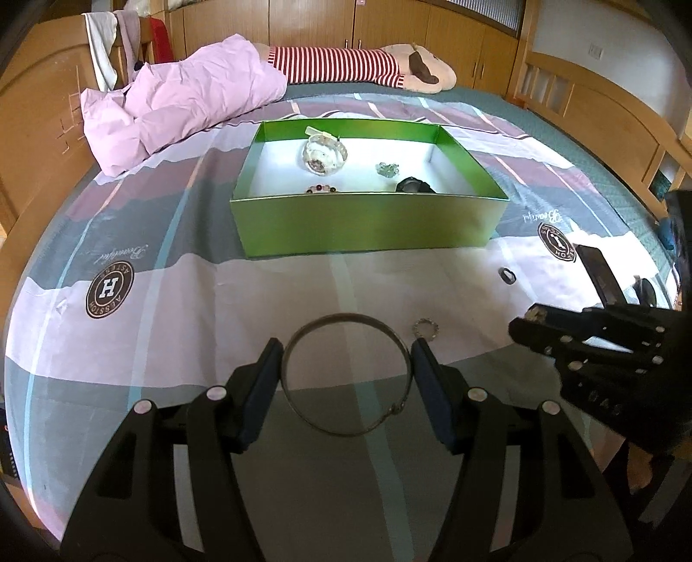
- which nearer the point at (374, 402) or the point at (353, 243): The point at (374, 402)
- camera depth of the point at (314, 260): 26.1 cm
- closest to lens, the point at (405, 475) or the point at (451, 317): The point at (405, 475)
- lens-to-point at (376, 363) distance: 20.0 cm
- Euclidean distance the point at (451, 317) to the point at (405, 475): 14.3 cm
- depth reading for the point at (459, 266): 26.8 cm
